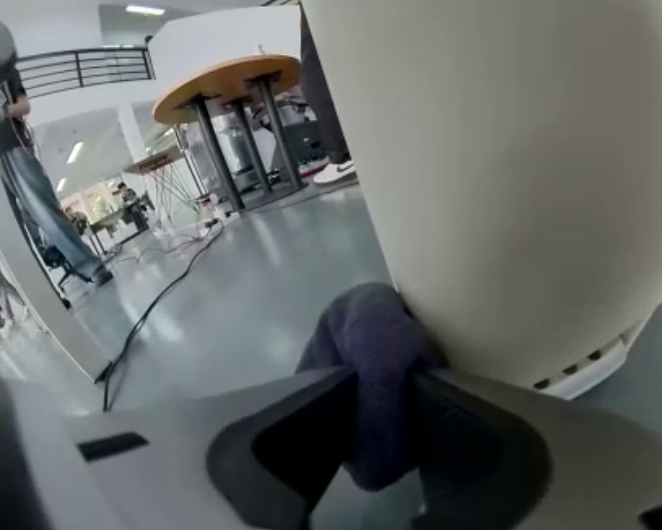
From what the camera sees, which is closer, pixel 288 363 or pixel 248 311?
pixel 288 363

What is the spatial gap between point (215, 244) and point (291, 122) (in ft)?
4.869

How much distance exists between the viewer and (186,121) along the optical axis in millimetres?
1487

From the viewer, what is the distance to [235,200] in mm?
1505

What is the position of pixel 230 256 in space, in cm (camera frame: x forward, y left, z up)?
(77.0, 32.0, 2.5)

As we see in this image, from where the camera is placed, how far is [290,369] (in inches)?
11.61

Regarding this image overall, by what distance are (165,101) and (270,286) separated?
1.271 m

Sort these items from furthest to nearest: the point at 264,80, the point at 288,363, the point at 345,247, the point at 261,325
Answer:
the point at 264,80, the point at 345,247, the point at 261,325, the point at 288,363

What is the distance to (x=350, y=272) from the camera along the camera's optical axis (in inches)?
17.49

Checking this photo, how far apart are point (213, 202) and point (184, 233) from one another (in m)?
1.220

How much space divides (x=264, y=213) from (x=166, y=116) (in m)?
0.935

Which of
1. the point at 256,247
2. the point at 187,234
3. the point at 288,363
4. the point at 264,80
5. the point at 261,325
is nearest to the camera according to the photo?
the point at 288,363

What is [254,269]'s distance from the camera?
608mm

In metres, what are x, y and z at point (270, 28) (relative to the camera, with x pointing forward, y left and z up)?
(2.709, 1.052, 3.413)

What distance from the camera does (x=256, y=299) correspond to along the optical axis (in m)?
0.472

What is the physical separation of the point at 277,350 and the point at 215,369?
0.324 ft

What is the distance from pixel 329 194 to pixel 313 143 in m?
1.297

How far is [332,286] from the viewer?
422 mm

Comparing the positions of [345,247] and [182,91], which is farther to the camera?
[182,91]

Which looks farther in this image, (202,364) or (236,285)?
(236,285)

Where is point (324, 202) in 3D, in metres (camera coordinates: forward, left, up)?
(0.984, 0.030, 0.255)

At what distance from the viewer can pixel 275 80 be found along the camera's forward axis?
133.1cm

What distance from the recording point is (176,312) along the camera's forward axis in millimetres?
545
